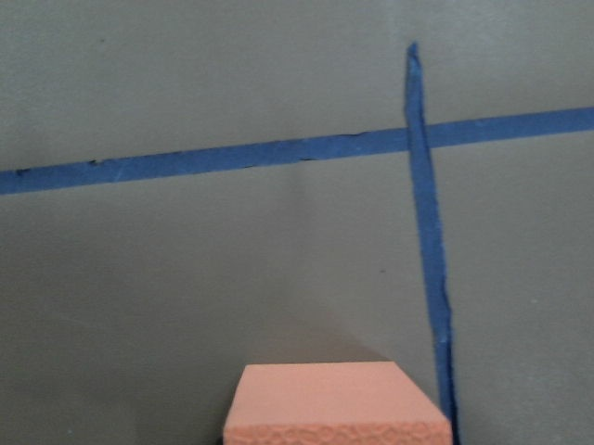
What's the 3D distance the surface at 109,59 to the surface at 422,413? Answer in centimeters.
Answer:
17.9
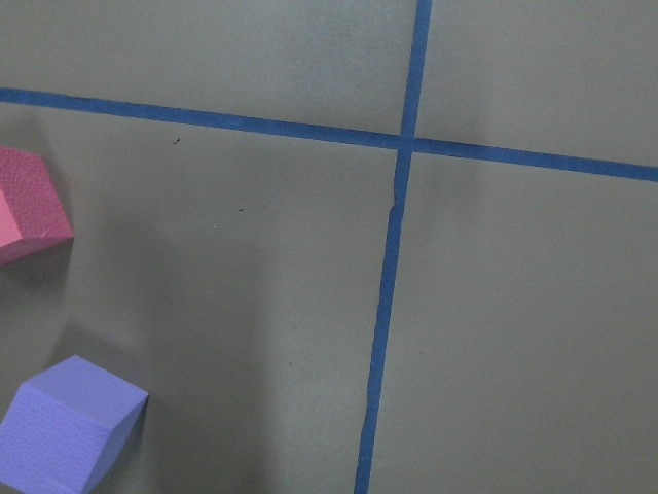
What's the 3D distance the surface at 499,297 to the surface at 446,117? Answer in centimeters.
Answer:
13.1
